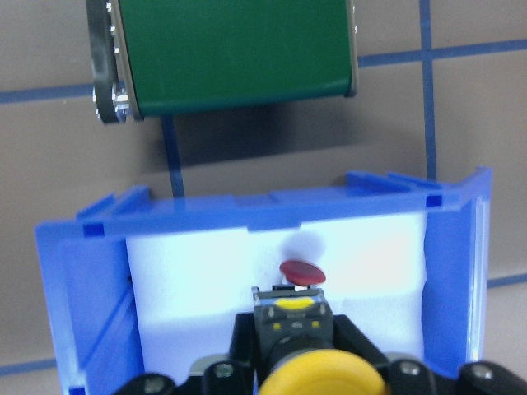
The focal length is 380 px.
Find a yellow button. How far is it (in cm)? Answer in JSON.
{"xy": [291, 304], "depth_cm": 15.6}
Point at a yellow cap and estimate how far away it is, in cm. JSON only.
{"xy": [328, 372], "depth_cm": 11.0}
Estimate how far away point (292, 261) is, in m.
0.32
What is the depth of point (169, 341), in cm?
32.6
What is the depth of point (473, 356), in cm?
32.3
